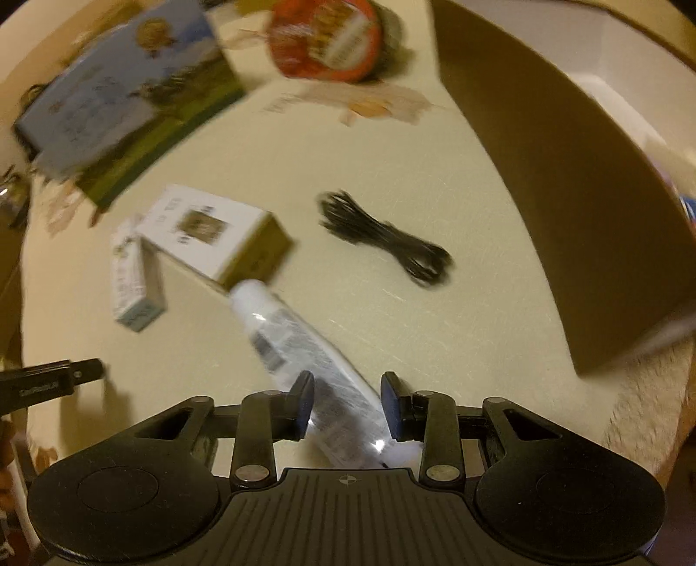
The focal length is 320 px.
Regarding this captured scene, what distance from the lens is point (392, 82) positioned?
1.042ft

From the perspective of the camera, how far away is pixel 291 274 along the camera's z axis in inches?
8.88

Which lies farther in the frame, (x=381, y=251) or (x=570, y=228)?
(x=381, y=251)

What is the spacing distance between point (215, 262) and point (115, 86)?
1.058ft

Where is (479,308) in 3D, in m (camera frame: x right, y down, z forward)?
(0.079, 0.004, 0.183)

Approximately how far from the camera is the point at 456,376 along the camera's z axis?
169 mm

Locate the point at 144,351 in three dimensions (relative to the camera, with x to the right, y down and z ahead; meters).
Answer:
(-0.166, 0.041, 0.230)

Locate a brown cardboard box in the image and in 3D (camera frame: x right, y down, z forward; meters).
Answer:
[566,174], at (0.107, -0.061, 0.123)

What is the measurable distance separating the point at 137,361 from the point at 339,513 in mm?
249

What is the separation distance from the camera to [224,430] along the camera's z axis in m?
0.085

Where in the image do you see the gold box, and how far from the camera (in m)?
(218, 233), 0.209 m

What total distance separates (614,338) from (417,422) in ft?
0.325

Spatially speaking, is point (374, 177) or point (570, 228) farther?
point (374, 177)

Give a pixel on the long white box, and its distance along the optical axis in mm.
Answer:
(131, 279), 233 mm

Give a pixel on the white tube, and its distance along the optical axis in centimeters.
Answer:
(300, 348), 14.9 centimeters

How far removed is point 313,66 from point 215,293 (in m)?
0.331

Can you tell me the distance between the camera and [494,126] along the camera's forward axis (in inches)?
7.80

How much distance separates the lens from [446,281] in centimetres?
19.6

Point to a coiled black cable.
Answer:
(385,240)

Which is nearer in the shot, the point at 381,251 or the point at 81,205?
the point at 381,251

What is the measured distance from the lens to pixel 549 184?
0.146 m

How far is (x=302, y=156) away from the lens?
285 mm
